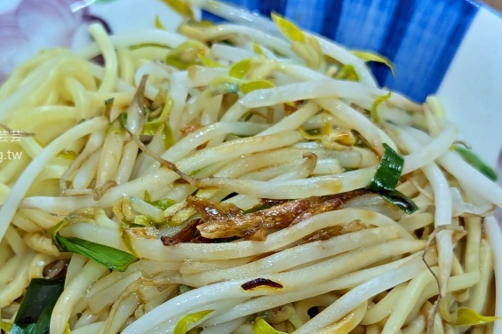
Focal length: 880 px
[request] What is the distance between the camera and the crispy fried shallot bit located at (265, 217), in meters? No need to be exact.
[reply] 0.21 m, roughly.
